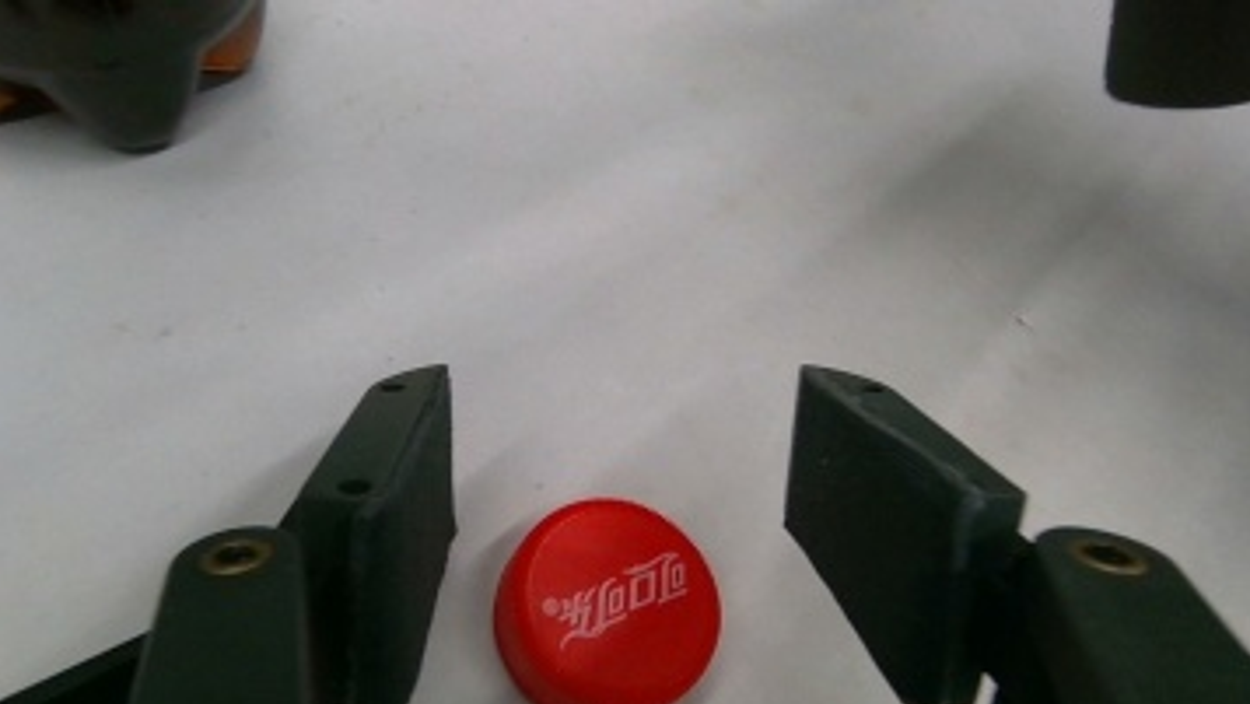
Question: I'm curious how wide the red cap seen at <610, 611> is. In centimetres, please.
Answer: 3.2 centimetres

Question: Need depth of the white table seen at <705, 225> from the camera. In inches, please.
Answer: 6.3 inches

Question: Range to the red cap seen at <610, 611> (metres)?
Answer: 0.105 metres

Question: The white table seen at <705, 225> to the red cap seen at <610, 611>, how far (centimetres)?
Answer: 9.0 centimetres

